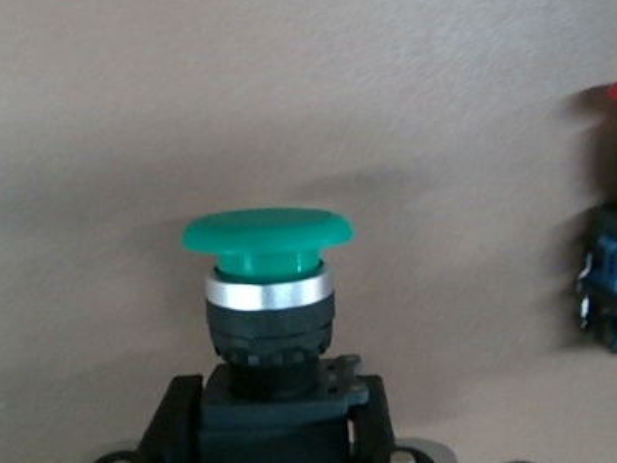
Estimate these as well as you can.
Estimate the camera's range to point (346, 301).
196 millimetres
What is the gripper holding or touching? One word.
Button
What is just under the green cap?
A silver ring
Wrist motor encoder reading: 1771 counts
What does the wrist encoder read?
The wrist motor encoder reads 1771 counts.
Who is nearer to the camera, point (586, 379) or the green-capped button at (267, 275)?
The green-capped button at (267, 275)
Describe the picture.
A green mushroom-shaped push button with a silver ring and black base stands out against a plain beige-grey surface, with part of a dark and blue object and a bit of red at the right edge.
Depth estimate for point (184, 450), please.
138 millimetres
